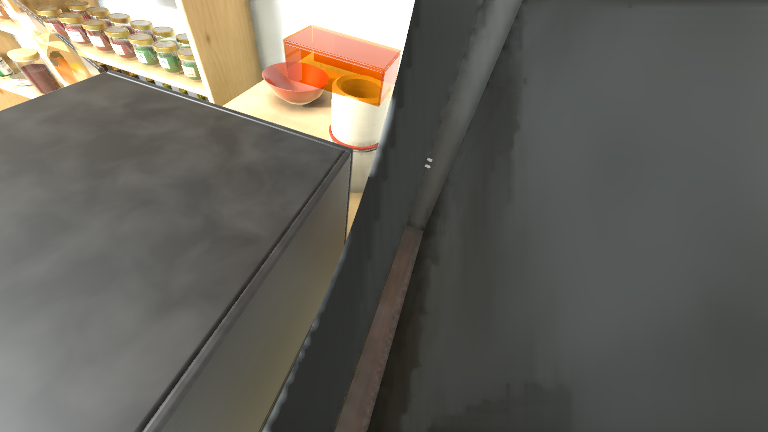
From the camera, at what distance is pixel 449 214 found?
34.56 inches

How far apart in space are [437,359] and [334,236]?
0.268m

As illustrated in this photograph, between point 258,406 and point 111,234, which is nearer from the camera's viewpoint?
point 111,234

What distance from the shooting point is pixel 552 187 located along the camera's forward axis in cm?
25.8

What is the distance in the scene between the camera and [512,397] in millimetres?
208

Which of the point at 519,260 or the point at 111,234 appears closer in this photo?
the point at 111,234

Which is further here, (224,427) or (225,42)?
(225,42)

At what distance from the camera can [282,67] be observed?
909 mm

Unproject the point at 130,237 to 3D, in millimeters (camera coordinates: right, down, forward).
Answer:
(-184, 16, 202)

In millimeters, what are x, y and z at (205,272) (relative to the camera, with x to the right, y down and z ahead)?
(-124, 39, 193)

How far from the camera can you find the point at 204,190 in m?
0.240

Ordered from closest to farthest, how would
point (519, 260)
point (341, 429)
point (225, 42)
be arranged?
point (519, 260), point (225, 42), point (341, 429)

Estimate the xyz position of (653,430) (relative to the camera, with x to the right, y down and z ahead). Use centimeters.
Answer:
(10.5, 8.3, 10.8)

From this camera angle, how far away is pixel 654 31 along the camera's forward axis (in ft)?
0.621

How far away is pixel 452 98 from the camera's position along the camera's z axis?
1170 millimetres

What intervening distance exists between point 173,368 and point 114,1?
1.787 metres

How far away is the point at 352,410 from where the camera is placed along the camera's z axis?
1136 mm

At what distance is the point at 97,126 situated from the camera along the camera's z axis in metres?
0.271

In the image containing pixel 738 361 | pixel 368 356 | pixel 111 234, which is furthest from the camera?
pixel 368 356

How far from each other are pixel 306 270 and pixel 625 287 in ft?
0.828

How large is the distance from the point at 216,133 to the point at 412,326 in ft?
2.443

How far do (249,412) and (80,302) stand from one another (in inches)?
6.82

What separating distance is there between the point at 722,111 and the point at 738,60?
0.025 m
